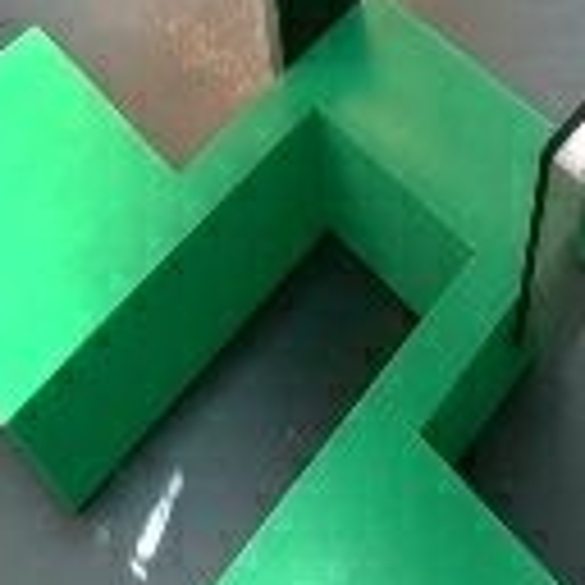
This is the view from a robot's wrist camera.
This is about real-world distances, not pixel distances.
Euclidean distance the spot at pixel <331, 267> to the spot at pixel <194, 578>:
6 cm.
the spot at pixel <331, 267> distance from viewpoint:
17 cm.
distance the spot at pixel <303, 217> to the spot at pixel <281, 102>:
2 cm.
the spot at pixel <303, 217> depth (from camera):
17 cm.
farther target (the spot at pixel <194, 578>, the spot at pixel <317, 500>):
The spot at pixel <194, 578>.
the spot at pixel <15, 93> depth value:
17 cm.
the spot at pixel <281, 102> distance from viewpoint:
16 cm.
